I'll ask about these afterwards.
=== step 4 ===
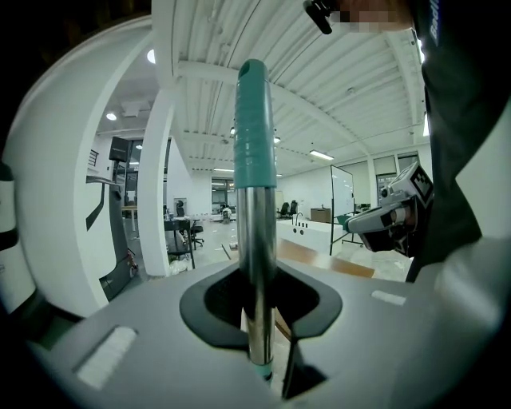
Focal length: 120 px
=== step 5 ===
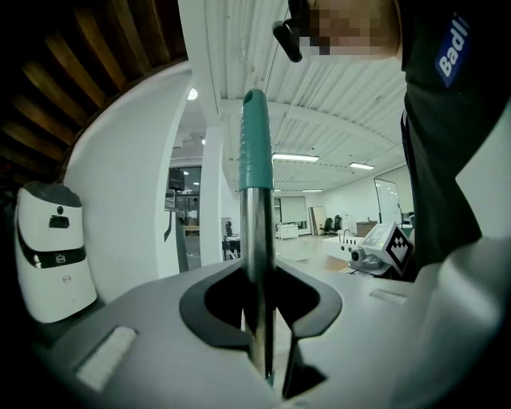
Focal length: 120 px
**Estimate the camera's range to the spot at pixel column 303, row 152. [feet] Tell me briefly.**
Close to 9.7 feet.

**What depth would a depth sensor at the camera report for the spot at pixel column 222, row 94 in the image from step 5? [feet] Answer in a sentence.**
It's roughly 4.3 feet from the lens.

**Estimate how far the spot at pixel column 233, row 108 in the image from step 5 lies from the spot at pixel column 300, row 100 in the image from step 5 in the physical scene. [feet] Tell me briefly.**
Estimated: 3.3 feet.

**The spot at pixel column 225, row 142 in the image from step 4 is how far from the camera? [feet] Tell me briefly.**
Looks like 8.4 feet.

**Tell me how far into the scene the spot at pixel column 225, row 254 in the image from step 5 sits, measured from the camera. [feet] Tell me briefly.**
8.9 feet from the camera.

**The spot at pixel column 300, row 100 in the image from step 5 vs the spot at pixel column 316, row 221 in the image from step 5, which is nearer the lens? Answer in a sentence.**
The spot at pixel column 300, row 100 in the image from step 5 is nearer.

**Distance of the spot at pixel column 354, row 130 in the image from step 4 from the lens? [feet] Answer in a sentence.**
That's 7.6 feet.

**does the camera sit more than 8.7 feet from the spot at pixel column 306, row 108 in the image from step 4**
no

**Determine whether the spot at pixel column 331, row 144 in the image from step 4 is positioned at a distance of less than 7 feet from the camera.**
no

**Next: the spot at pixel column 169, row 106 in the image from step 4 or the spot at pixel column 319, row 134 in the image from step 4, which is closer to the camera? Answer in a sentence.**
The spot at pixel column 169, row 106 in the image from step 4 is nearer the lens.

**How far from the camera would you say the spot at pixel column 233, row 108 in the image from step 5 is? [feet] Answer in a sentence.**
I'd estimate 4.6 feet.

